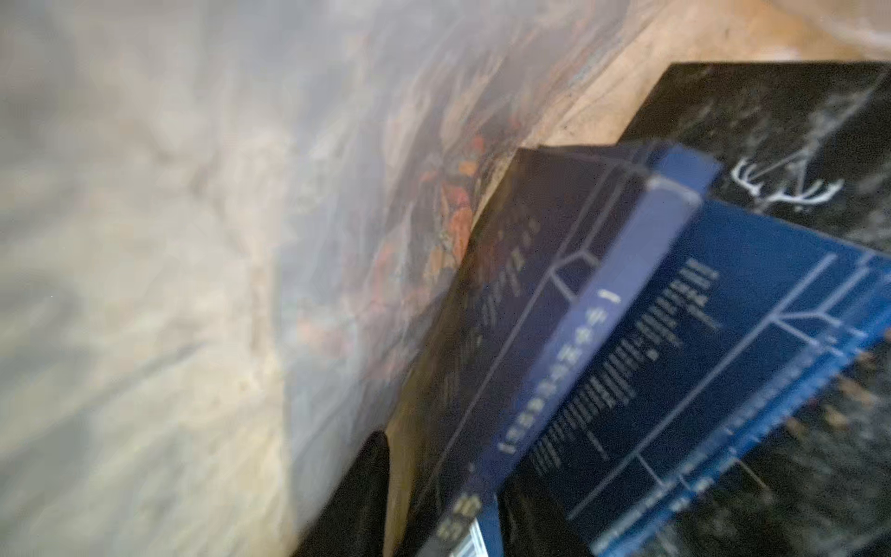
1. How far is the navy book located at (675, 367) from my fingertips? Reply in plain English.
Roughly 7.7cm.
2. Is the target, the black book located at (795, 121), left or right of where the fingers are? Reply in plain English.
Should be right.
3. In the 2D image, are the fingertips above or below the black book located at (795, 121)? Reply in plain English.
In the 2D image, the fingertips are below the black book located at (795, 121).
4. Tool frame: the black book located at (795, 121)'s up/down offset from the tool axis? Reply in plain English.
That's 8.4cm up, gripper frame.
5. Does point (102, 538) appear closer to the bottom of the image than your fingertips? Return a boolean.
True.
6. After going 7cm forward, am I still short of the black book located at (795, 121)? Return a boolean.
false
